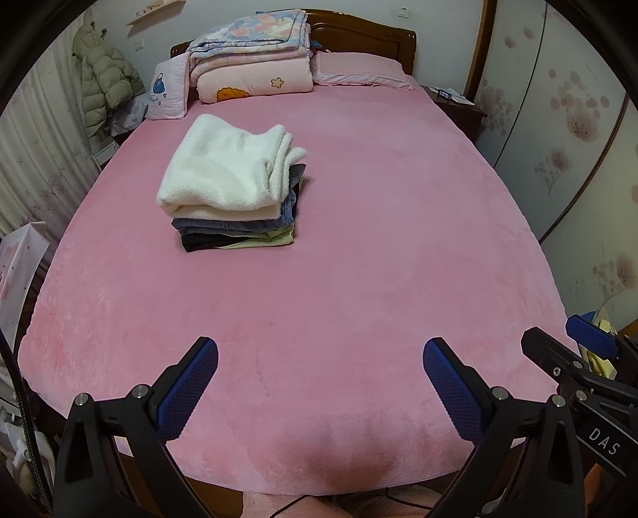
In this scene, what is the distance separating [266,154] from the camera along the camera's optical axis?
0.459 meters

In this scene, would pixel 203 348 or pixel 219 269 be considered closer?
pixel 203 348

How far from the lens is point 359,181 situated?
0.608 meters

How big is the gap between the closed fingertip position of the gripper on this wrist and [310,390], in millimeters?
258

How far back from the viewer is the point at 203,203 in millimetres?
407

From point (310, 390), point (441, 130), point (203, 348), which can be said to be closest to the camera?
point (203, 348)

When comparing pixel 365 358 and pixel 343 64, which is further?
pixel 343 64

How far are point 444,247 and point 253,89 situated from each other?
44.90 inches

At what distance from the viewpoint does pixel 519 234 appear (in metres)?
0.520

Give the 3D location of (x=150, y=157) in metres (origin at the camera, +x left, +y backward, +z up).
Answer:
(0.671, -0.740, 0.450)

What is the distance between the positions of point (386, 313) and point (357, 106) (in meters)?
0.947

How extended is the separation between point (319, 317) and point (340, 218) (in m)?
0.234

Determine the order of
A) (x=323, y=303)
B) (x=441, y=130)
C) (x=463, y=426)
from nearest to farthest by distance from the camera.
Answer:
(x=463, y=426), (x=323, y=303), (x=441, y=130)

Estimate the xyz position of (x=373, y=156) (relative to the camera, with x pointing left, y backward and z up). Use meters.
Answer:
(-0.167, -0.678, 0.342)

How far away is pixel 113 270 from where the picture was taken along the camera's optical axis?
461mm

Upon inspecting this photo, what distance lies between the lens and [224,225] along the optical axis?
1.503ft

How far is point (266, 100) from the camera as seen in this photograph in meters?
0.961

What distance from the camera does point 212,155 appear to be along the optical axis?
453mm

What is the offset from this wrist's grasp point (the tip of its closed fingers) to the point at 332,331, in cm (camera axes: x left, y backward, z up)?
(-2.4, -26.4, -6.7)

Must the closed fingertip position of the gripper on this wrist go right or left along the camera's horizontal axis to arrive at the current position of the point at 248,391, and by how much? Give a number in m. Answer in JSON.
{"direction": "left", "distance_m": 0.108}

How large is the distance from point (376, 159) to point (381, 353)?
557 millimetres

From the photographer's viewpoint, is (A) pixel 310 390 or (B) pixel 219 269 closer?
(A) pixel 310 390

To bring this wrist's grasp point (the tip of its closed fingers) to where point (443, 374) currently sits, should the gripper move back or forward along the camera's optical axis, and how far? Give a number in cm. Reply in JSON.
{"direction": "back", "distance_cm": 4.4}

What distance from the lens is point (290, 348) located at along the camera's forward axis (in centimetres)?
38.0

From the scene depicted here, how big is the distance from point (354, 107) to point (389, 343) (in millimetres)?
984

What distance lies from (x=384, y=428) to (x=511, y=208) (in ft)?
2.390

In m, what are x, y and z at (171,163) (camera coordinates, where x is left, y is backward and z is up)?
(0.301, -0.408, 0.218)
